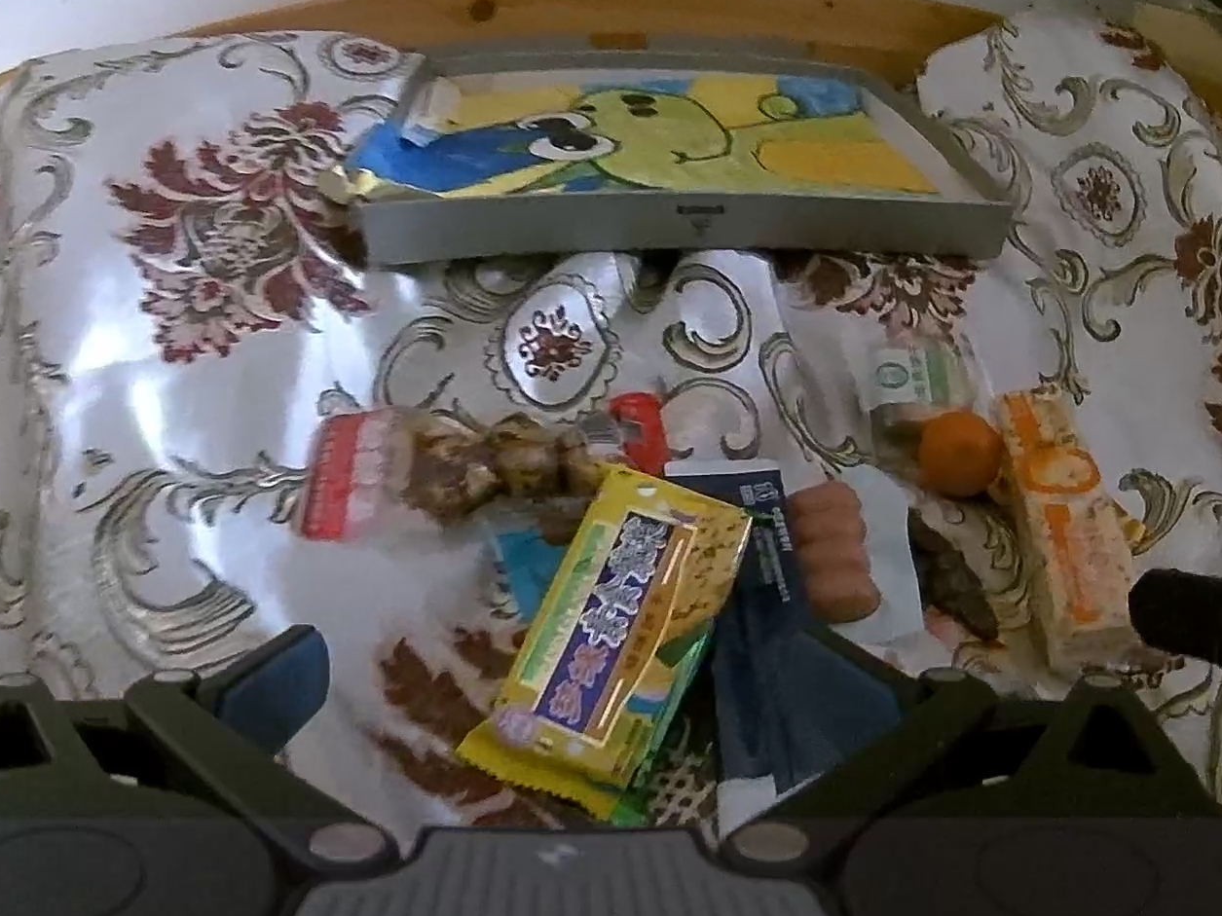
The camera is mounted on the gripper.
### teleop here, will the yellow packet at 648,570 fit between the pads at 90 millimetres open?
Yes

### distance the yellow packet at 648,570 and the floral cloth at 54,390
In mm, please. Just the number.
229

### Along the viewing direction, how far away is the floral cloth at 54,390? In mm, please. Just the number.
226

